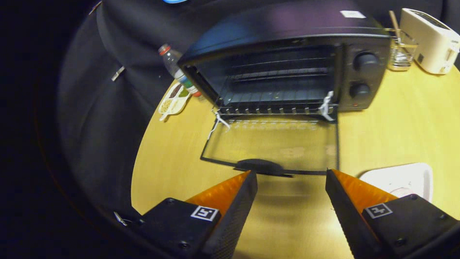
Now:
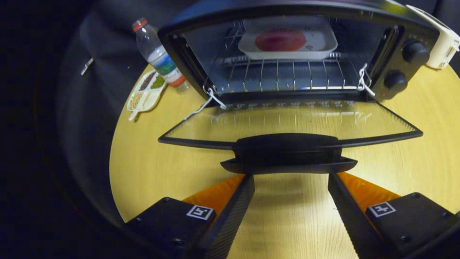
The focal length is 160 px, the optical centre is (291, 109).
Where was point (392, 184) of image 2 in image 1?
hidden
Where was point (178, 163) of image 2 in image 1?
[194, 154]
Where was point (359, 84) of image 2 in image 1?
[325, 101]
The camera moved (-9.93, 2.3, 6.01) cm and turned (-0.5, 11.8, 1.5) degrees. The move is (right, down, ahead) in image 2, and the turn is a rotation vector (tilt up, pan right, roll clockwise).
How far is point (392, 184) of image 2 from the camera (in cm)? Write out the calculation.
In image 1: hidden, so can't triangulate
Depth by eye ~ 18.7 cm
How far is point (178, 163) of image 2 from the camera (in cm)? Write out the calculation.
In image 1: (194, 154)
Lens distortion: too large to triangulate
Depth by eye ~ 20.6 cm
